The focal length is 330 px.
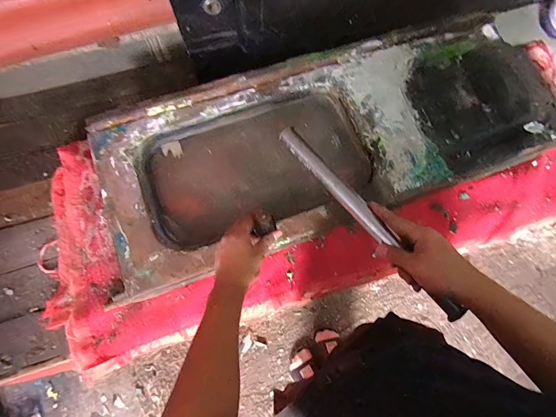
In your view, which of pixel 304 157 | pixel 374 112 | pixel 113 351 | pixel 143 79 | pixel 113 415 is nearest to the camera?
pixel 304 157

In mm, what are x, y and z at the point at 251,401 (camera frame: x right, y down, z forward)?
(-90, 696, 1208)

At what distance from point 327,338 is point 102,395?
86.8 cm

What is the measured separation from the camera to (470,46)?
768 millimetres

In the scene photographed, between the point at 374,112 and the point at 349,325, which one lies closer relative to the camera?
the point at 374,112

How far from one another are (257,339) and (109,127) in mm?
905

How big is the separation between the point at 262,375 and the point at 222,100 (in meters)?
0.983

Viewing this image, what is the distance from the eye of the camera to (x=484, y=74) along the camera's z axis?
2.444ft

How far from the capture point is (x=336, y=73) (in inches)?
29.66

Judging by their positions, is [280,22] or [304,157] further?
[280,22]

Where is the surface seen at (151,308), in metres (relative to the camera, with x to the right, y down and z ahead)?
(-0.243, 0.195, 0.666)

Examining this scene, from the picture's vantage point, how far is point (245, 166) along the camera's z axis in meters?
0.726

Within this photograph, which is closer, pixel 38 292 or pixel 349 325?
pixel 38 292

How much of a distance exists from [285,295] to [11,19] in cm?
71.2

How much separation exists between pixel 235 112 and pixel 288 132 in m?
0.296

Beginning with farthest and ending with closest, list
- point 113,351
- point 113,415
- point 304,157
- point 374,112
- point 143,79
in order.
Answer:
point 113,415
point 143,79
point 374,112
point 113,351
point 304,157

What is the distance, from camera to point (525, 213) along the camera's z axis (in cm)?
70.8

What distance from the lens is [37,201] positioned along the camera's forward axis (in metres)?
0.767

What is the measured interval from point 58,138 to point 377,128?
2.490 ft

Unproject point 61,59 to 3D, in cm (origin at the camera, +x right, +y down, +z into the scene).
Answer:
(-46.3, -31.9, 75.3)

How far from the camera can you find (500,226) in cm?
71.2

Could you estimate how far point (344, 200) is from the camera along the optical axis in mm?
455

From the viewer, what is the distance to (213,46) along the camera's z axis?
2.354 ft
